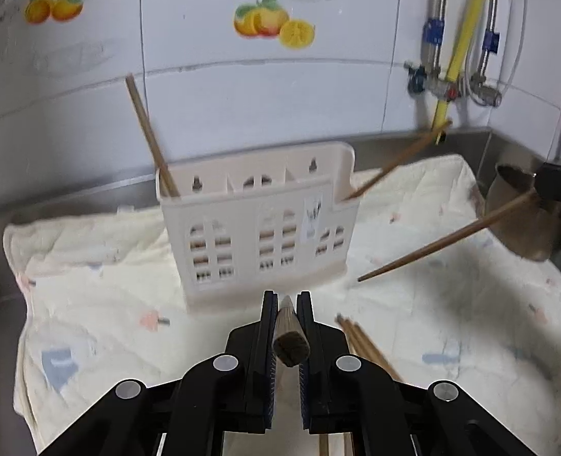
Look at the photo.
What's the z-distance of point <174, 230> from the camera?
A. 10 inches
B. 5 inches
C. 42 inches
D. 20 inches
A
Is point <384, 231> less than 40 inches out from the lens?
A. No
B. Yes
B
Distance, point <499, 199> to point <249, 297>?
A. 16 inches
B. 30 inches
A
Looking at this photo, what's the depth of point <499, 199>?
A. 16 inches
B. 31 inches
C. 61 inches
A
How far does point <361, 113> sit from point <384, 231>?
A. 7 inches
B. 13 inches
A
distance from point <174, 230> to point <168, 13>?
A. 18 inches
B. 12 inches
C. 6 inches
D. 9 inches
D
